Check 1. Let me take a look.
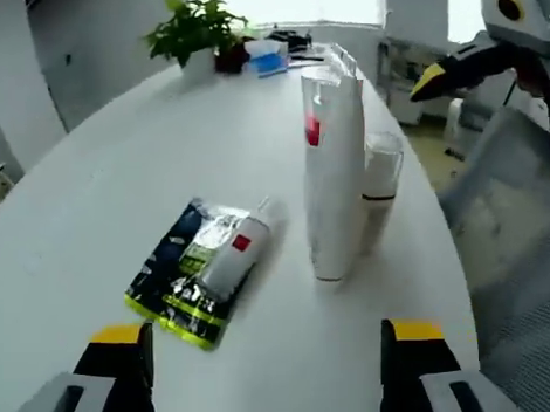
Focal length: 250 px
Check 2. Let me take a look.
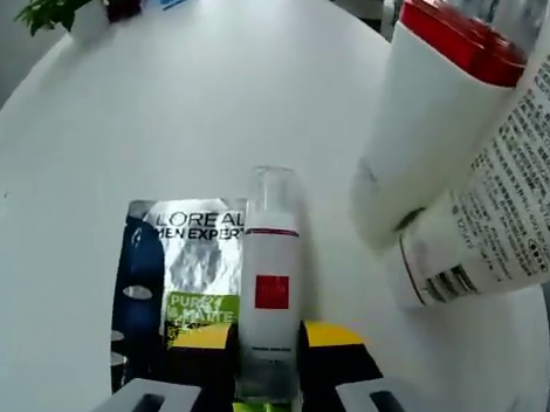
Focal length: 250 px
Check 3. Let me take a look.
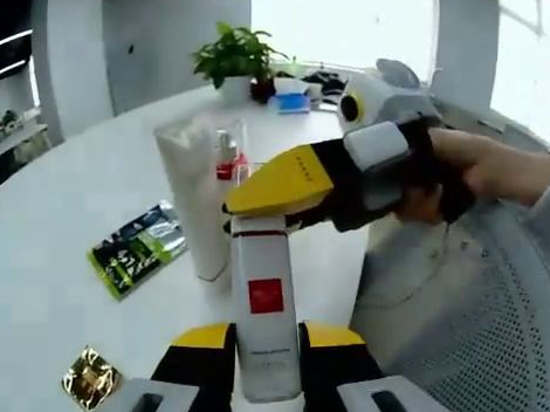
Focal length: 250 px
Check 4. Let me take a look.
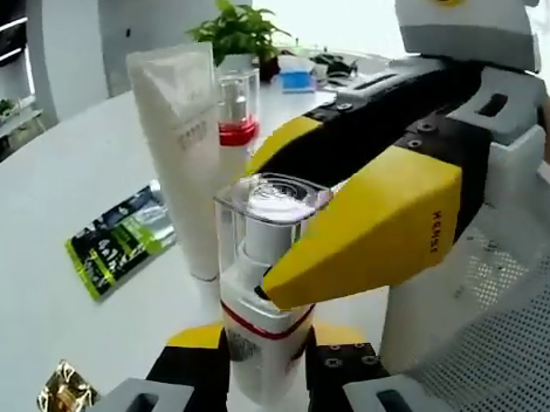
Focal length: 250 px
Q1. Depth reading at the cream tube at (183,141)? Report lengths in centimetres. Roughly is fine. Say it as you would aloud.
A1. eleven centimetres

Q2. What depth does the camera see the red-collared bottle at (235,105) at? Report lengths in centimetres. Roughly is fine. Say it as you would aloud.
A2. fifteen centimetres

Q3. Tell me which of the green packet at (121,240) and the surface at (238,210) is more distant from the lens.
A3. the green packet at (121,240)

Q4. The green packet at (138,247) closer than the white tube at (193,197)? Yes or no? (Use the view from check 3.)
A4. no

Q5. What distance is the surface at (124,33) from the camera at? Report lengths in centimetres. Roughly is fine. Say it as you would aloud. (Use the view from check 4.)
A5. two hundred eight centimetres

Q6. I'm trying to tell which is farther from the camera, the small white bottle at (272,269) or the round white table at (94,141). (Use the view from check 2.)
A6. the round white table

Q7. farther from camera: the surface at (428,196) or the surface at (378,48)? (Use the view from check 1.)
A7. the surface at (378,48)

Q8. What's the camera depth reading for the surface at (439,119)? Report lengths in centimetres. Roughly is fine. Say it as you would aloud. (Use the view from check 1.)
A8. one hundred eighty-eight centimetres

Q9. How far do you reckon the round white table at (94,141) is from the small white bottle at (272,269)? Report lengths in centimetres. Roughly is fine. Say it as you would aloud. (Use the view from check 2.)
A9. twenty-four centimetres

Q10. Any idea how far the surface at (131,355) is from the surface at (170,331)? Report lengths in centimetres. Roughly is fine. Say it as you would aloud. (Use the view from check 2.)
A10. three centimetres

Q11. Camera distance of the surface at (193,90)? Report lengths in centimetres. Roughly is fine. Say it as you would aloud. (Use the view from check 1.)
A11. seventy-four centimetres

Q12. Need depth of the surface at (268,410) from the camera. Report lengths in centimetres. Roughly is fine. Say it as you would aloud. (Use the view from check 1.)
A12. fourteen centimetres

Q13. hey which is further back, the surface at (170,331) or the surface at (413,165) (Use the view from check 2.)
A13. the surface at (170,331)

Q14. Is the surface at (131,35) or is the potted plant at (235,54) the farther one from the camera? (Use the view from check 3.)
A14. the surface at (131,35)

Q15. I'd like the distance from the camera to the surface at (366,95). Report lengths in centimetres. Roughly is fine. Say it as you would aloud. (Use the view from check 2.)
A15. twenty-one centimetres

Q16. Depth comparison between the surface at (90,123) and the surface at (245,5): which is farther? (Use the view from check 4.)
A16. the surface at (245,5)

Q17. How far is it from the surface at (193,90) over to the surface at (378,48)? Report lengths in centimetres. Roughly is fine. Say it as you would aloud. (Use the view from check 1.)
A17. one hundred eighty-two centimetres

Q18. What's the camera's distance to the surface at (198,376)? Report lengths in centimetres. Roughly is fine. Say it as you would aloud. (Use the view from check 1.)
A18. sixteen centimetres

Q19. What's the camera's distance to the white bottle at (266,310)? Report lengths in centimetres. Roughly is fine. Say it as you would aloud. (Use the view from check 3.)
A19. ten centimetres

